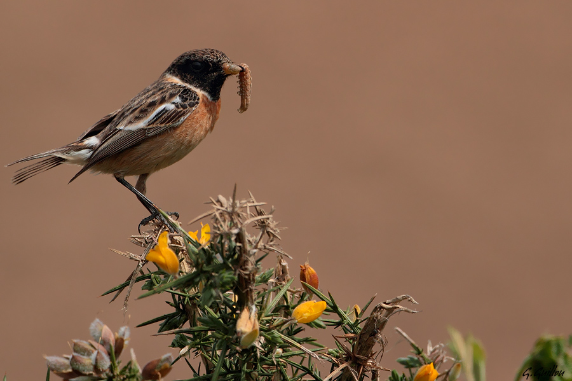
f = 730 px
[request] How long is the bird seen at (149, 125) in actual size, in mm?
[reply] 122
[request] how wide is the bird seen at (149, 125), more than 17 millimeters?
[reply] Yes.
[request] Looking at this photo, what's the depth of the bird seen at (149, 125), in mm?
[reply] 345
